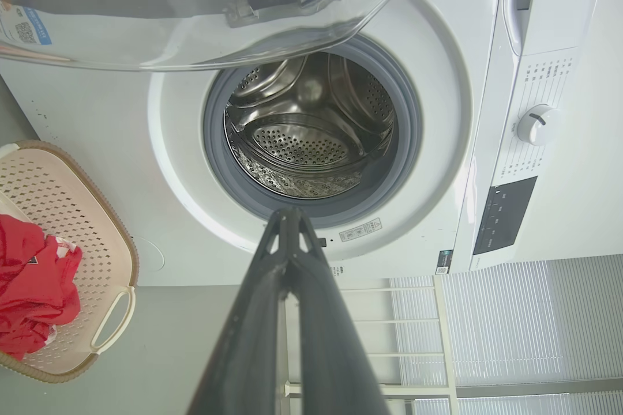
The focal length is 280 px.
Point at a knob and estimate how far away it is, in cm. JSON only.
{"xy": [535, 123], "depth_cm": 39.3}
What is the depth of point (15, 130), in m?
0.47
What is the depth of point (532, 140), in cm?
40.7
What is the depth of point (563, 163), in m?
0.46
